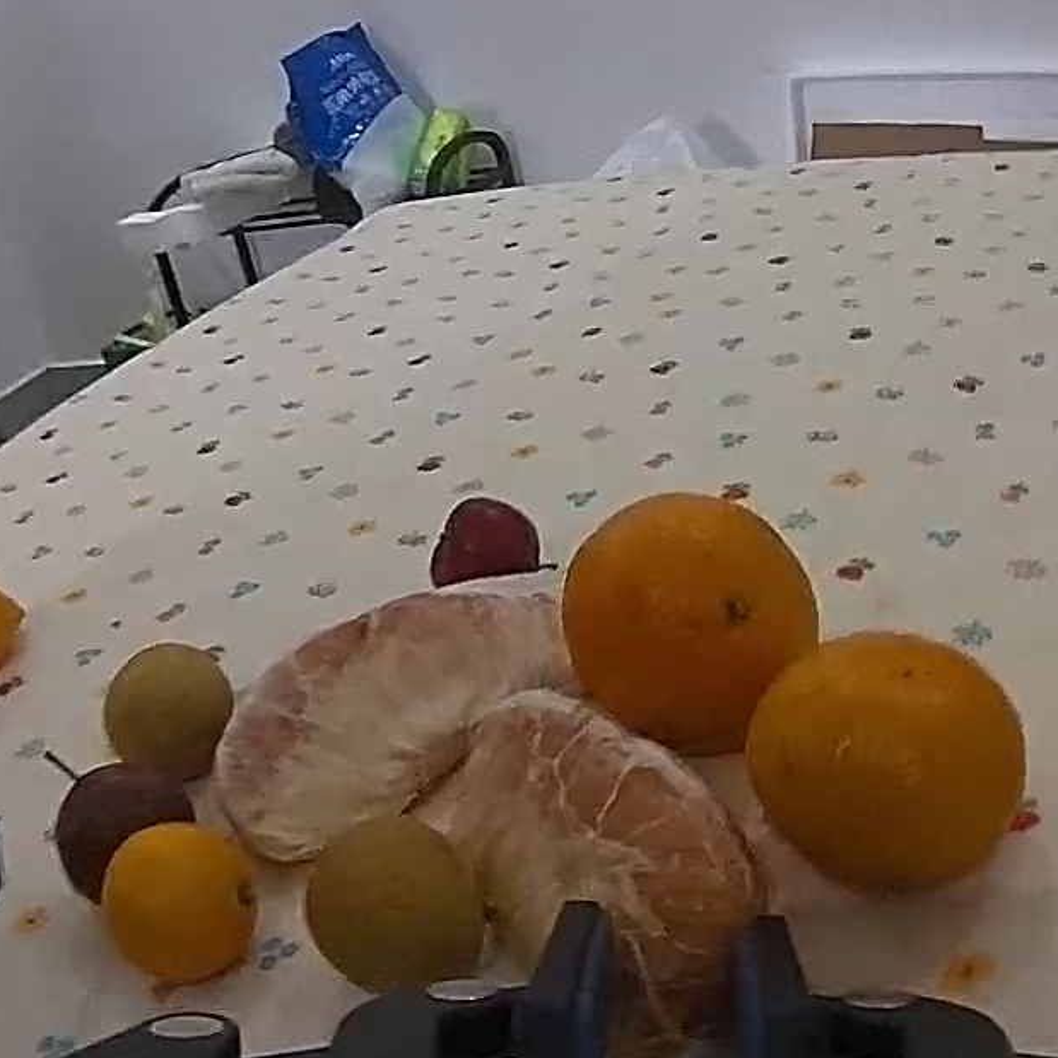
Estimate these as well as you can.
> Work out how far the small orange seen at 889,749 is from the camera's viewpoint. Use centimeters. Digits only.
17.1
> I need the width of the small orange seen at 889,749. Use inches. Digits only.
1.5
